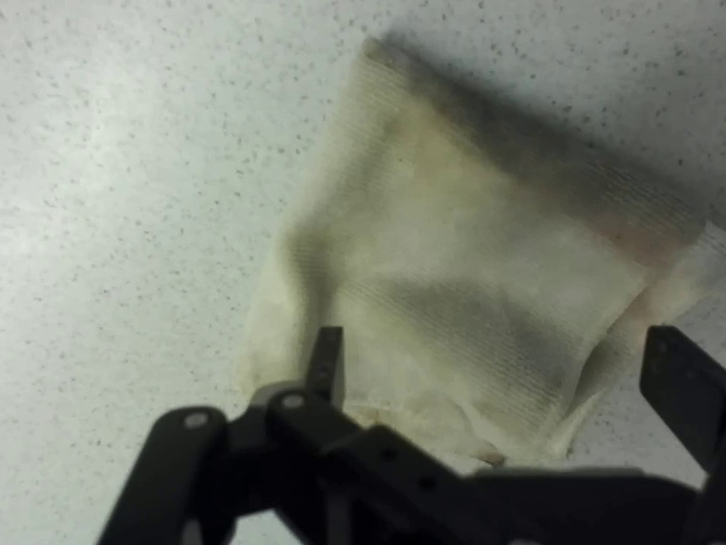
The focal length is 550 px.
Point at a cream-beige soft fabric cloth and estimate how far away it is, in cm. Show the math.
Location: (494, 254)
Edges: (293, 209), (619, 371)
Apparent size = √((619 - 293)² + (371 - 209)²) = 364 px
Real size ≈ 14.7 cm
Distance from the camera = focal length · real size / apparent size = 550 · 14.7 / 364 = 22.2 cm
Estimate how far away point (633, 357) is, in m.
0.235
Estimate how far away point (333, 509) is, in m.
0.098
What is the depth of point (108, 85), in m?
0.208
